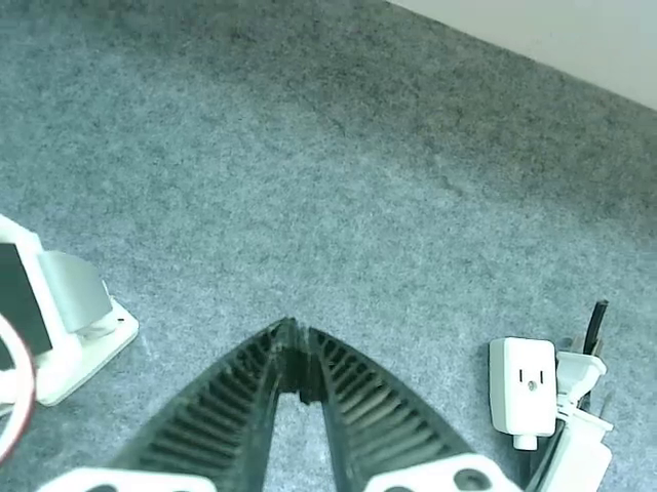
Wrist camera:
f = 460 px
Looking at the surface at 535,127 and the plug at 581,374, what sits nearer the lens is the plug at 581,374.
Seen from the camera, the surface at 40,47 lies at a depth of 10.1 in.
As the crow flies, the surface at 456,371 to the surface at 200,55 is 9.2 in.
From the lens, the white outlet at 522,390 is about 9.4 in away.
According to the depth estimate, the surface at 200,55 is 10.8 in from the camera.
